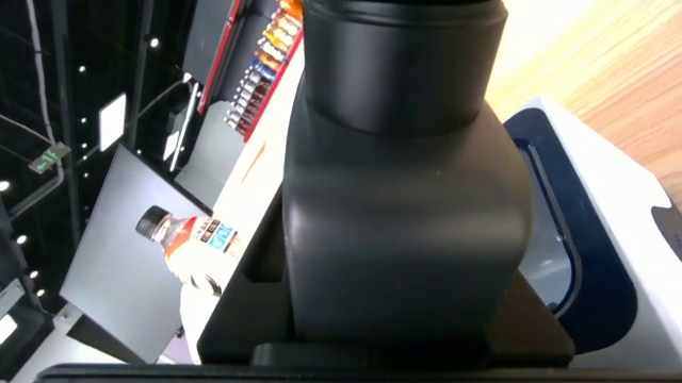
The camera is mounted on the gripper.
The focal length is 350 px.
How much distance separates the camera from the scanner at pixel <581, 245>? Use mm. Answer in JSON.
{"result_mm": 97}
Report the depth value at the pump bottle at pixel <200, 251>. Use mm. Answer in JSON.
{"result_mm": 324}
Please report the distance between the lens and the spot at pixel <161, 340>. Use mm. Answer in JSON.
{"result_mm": 794}
